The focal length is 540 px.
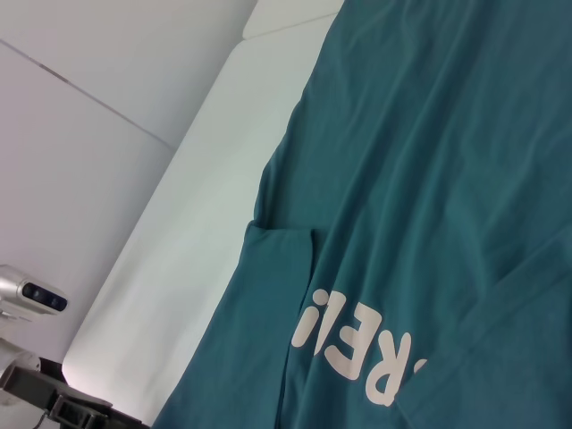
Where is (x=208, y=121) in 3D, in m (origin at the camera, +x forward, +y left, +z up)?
(0.878, 0.134, 0.155)

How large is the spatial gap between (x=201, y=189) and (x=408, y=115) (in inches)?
15.16

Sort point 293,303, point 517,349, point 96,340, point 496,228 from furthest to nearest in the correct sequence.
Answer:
point 96,340 → point 293,303 → point 496,228 → point 517,349

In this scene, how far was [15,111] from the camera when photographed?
0.87m

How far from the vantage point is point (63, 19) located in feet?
2.87

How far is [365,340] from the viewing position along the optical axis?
1.278ft

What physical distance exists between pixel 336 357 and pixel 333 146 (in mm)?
223

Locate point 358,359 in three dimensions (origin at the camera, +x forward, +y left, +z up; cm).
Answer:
(38.7, -4.8, -10.1)

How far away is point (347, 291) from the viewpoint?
0.42 meters

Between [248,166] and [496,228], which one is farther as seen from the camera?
[248,166]

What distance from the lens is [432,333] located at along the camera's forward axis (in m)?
0.35

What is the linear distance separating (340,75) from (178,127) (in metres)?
0.50

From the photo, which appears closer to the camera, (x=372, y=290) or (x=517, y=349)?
(x=517, y=349)

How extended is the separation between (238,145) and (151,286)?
0.23m

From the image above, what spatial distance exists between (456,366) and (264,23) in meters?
0.70

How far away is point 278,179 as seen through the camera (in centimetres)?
58.2

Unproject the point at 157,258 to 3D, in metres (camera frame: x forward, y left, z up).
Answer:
(0.779, 0.192, -0.059)

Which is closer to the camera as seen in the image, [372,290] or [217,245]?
[372,290]

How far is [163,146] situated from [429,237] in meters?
0.72

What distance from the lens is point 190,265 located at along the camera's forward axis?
686mm

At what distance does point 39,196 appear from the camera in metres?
0.91

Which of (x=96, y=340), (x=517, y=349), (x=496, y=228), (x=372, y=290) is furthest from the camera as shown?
(x=96, y=340)

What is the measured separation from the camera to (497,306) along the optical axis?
1.052 feet
